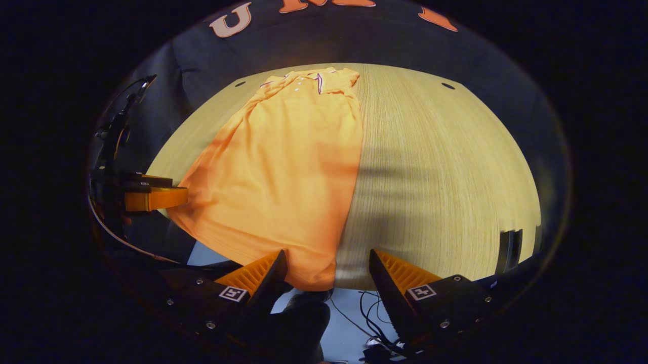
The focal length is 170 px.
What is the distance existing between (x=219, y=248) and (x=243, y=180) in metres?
0.11

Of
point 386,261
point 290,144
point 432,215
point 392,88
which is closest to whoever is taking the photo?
point 386,261

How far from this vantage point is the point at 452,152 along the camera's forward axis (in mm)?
200

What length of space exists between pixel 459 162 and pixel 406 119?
12.8 centimetres

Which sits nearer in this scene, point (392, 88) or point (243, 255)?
point (243, 255)

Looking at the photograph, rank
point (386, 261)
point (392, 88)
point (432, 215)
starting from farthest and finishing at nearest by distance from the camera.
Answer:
point (392, 88) → point (432, 215) → point (386, 261)

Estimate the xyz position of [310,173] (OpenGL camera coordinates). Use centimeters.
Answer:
(-1.8, 1.7, -19.2)

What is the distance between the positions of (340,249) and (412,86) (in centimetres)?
50.6

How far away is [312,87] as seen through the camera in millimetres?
318

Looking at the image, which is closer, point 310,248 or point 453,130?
point 310,248

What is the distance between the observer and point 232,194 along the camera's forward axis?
0.625ft

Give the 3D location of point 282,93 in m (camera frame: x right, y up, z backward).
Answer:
(-0.098, 0.244, -0.311)

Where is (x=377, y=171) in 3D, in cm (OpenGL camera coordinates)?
(6.6, 2.1, -19.4)

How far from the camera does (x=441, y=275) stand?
11.9 cm

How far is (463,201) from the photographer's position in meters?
0.16

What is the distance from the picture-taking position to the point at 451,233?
5.57 inches

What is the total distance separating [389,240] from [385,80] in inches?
18.80

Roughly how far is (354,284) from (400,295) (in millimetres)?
78

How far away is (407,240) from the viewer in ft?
0.49

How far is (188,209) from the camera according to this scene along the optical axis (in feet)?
0.60

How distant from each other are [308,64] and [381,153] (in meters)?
0.61

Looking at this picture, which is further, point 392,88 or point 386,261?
point 392,88

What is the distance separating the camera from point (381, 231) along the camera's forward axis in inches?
6.19
